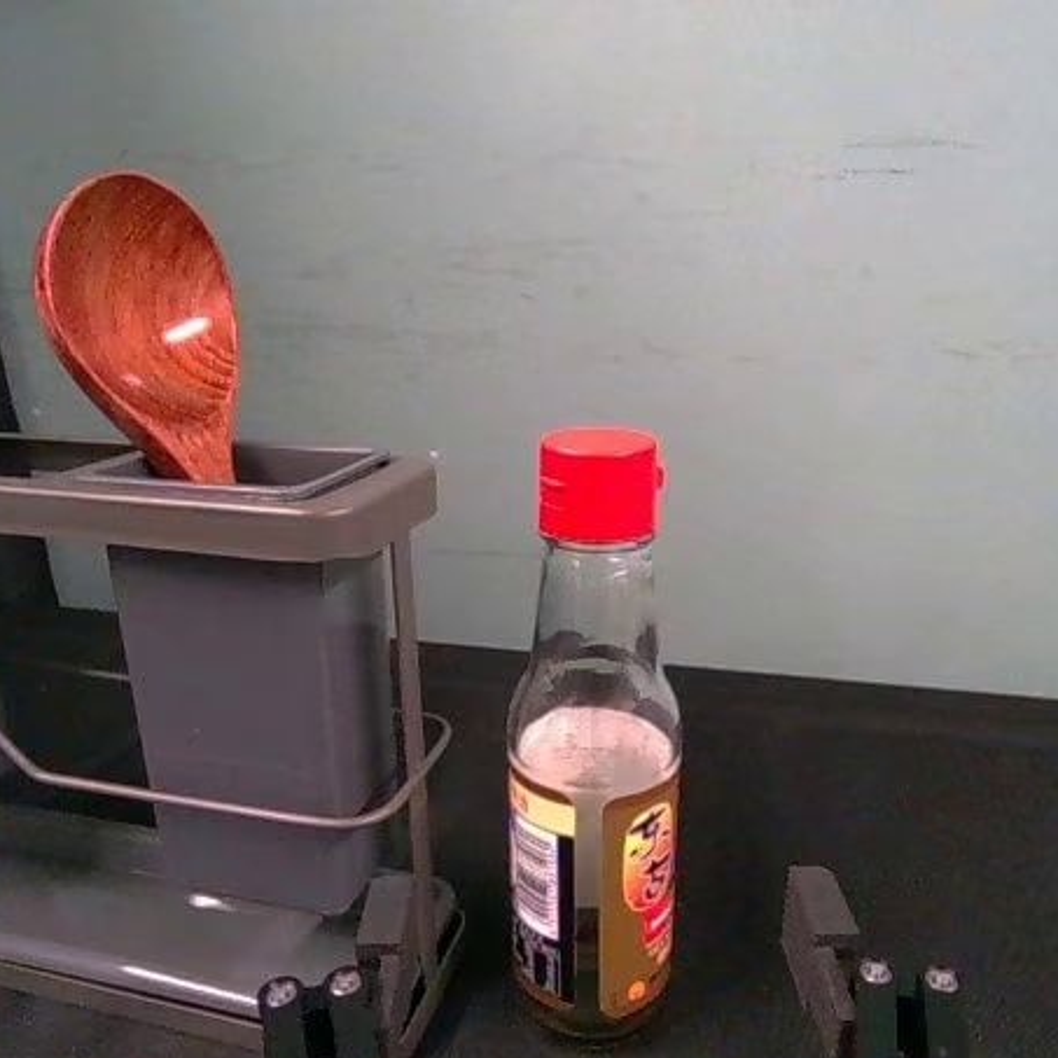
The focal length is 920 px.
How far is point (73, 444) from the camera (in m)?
0.275
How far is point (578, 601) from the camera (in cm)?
21.9
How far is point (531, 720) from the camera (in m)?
0.232
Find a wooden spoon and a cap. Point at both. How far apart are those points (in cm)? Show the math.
Wooden spoon: at (131, 269), depth ≈ 24.2 cm
Cap: at (599, 472), depth ≈ 20.1 cm
Offset in the image plane ≈ 13.4 cm
Depth offset = 24.2 − 20.1 = 4.1 cm
Distance = √(offset in the image plane² + depth offset²) = √(13.4² + 4.1²) = 14.0 cm
